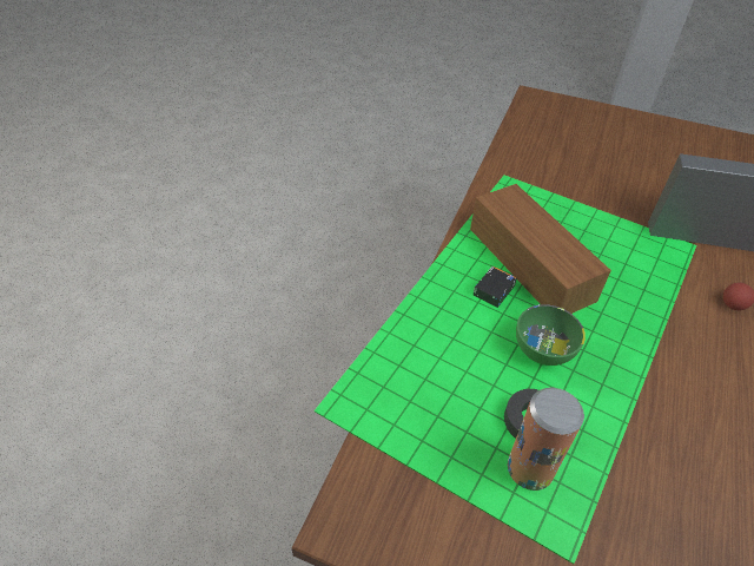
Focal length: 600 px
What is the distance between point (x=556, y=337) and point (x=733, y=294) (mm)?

Around 267 mm

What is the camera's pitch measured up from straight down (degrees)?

Around 43 degrees

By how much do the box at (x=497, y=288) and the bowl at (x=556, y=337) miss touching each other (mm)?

Around 48 mm

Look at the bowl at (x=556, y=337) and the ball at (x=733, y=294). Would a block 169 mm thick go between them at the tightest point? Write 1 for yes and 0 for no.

1

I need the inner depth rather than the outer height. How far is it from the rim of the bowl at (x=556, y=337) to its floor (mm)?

Around 34 mm

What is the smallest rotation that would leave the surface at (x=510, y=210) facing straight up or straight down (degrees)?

Around 0 degrees

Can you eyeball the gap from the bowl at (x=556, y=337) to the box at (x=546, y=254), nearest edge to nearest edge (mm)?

Around 13 mm

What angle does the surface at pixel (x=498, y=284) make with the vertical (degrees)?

Around 90 degrees

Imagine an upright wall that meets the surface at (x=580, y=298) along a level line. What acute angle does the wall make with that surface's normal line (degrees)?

Around 90 degrees

